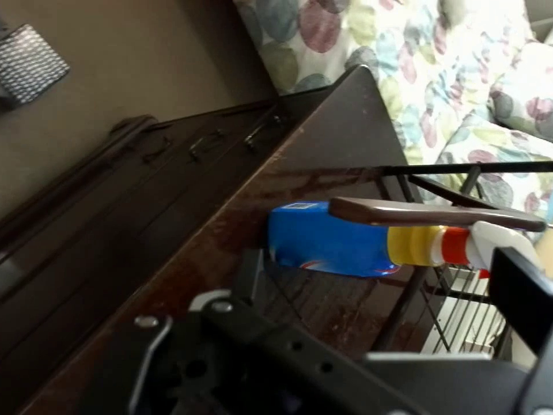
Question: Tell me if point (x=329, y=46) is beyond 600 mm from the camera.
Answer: yes

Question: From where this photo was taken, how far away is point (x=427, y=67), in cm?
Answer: 157.2 cm

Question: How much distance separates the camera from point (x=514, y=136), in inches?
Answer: 64.3 in

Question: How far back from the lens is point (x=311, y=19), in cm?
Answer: 122.4 cm

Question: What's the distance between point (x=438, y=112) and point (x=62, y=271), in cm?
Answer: 146.8 cm

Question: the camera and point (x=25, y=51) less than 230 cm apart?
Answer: yes

